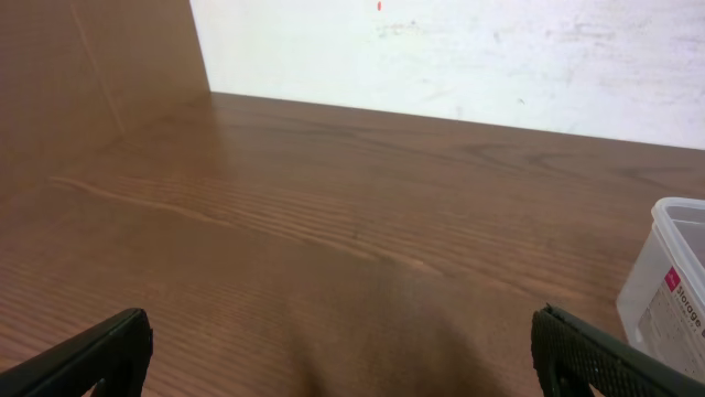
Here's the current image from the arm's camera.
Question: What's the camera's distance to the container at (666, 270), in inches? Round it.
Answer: 9 inches

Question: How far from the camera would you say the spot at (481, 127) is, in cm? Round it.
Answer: 58 centimeters

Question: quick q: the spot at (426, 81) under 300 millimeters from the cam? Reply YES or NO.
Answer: NO

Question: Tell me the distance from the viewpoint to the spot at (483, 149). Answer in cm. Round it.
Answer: 52 centimeters

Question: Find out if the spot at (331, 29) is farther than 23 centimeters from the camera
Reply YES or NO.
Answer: YES

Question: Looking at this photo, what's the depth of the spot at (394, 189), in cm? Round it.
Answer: 44 centimeters

